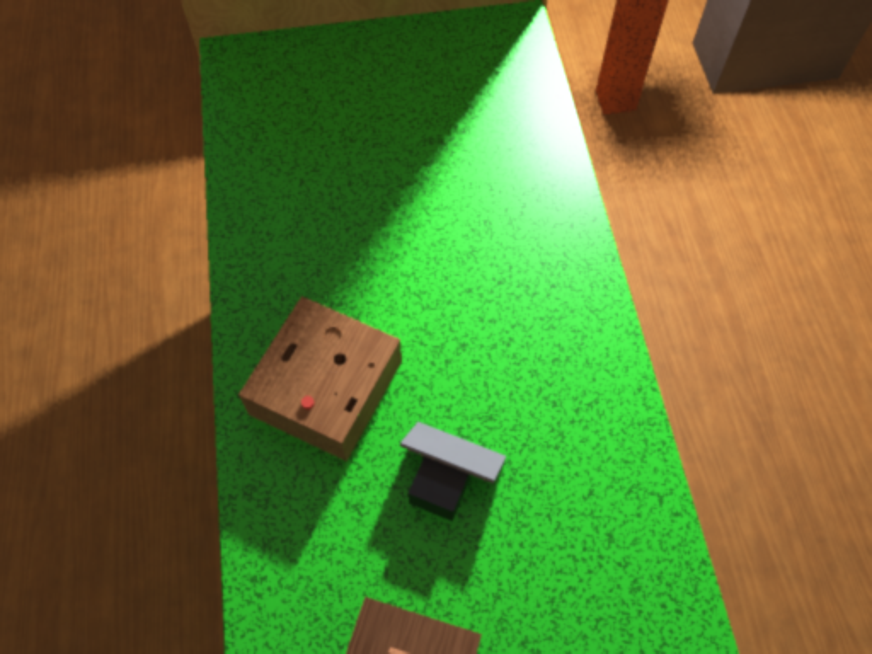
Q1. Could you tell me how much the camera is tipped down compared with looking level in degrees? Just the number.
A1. 62

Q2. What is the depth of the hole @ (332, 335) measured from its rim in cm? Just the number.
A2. 0.4

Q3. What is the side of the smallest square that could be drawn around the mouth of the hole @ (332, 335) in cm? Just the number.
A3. 2.4

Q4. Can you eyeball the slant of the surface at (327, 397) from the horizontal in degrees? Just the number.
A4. 0

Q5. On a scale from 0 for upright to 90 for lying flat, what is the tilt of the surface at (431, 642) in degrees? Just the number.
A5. 90

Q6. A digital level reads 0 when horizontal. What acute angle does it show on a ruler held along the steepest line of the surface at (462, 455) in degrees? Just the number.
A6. 45

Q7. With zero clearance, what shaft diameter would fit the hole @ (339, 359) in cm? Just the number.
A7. 1.8

